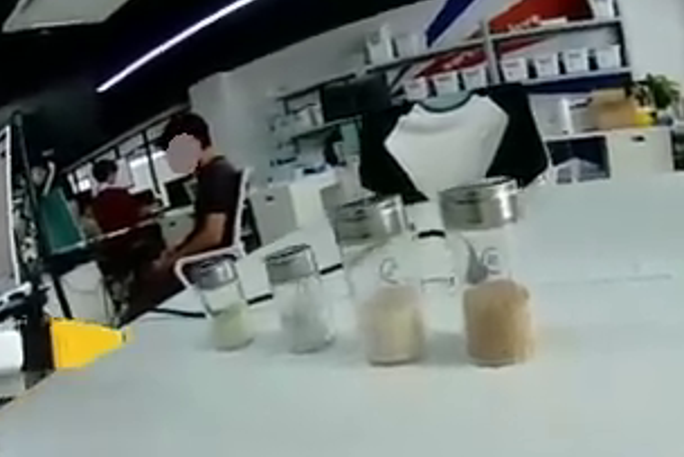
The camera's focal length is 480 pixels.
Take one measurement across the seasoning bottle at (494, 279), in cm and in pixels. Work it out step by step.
Real size ≈ 12.9 cm
Opposite edges: (476, 182), (510, 364)
Apparent size = √((510 - 476)² + (364 - 182)²) = 185 px
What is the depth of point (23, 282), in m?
0.540
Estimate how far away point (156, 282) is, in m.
1.850
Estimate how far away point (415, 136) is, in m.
1.195
